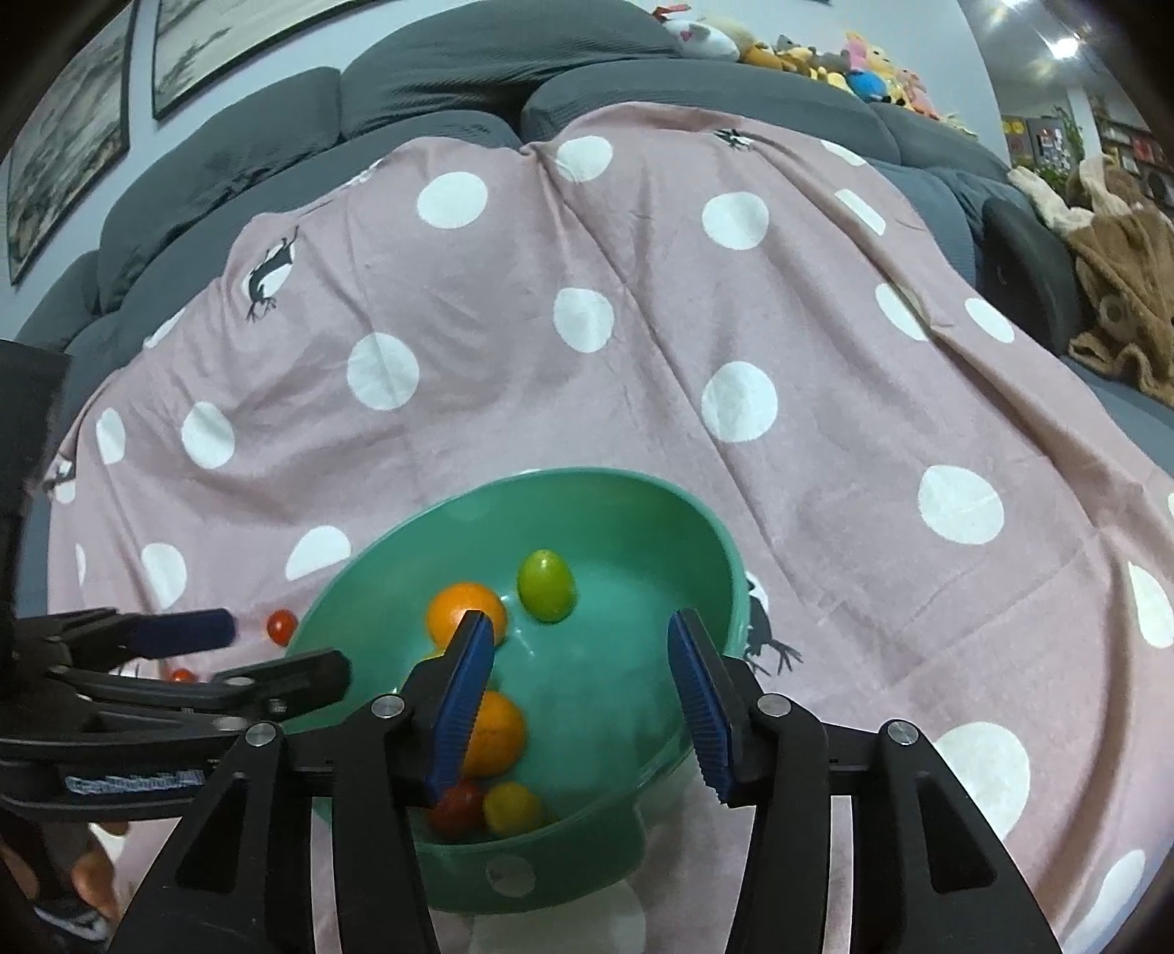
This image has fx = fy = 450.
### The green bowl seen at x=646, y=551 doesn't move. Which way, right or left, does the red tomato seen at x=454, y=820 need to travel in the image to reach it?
Right

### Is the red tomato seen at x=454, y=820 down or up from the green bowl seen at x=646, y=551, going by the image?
Down

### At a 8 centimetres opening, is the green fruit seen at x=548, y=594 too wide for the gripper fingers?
Nope

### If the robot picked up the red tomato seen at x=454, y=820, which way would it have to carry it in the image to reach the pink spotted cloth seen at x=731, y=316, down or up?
Up

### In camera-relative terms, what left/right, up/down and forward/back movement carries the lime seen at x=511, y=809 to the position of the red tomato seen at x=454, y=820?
Left: 2.5 centimetres, down: 1.1 centimetres, forward: 0.2 centimetres

